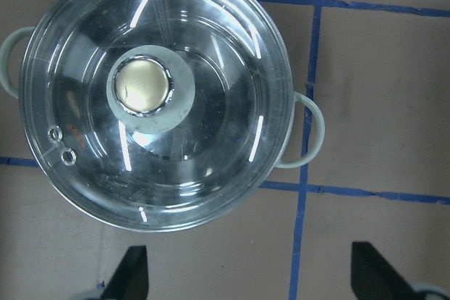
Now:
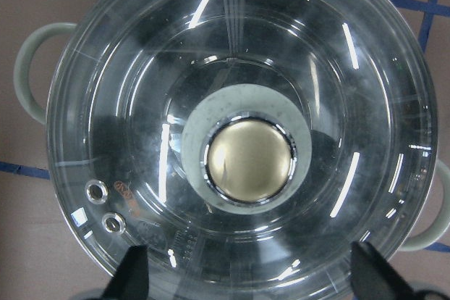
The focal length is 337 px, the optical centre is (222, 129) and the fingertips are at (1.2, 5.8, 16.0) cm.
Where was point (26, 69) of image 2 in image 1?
[5, 62]
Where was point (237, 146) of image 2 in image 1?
[133, 74]
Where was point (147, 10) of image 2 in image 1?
[91, 9]
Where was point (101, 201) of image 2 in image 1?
[58, 139]
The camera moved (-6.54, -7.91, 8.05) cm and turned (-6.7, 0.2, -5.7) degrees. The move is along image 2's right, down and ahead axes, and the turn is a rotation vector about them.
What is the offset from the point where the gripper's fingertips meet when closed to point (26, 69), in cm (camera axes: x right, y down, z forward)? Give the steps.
In image 1: (5, 62)
Lens distortion: small
With the camera's turn undone = (5, 62) rotated by (6.7, -0.2, 5.7) degrees = (6, -3)
Parallax in y = -3 - 69 = -72 px
Pixels from centre = -3 - 129 = -132 px
Depth = (focal length * move down - pixels from centre * move ahead) / parallax = (337 * (-7.91) - (-132) * 8.05) / (-72) = (-2665.67 - (-1062.6)) / (-72) = -1603.07 / (-72) = 22.3 cm
Right of the camera = (x - centre x) * depth / focal length = (26 - 222) * 22.3 / 337 = -13.0 cm
Down from the camera = (y - centre y) * depth / focal length = (69 - 129) * 22.3 / 337 = -4.0 cm
Offset = (right, down, depth) - fingertips = (-13.0, -4.0, 22.3) - (1.2, 5.8, 16.0) = (-14.2, -9.8, 6.3) cm
Between the fingers? no
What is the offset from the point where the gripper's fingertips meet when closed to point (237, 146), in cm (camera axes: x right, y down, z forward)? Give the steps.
In image 1: (133, 74)
Lens distortion: small
With the camera's turn undone = (133, 74) rotated by (6.7, -0.2, 5.7) degrees = (137, 24)
Parallax in y = 24 - 146 = -122 px
Pixels from centre = 24 - 129 = -105 px
Depth = (focal length * move down - pixels from centre * move ahead) / parallax = (337 * (-7.91) - (-105) * 8.05) / (-122) = (-2665.67 - (-845.25)) / (-122) = -1820.42 / (-122) = 14.9 cm
Right of the camera = (x - centre x) * depth / focal length = (237 - 222) * 14.9 / 337 = 0.7 cm
Down from the camera = (y - centre y) * depth / focal length = (146 - 129) * 14.9 / 337 = 0.8 cm
Offset = (right, down, depth) - fingertips = (0.7, 0.8, 14.9) - (1.2, 5.8, 16.0) = (-0.5, -5.0, -1.1) cm
Between the fingers? no
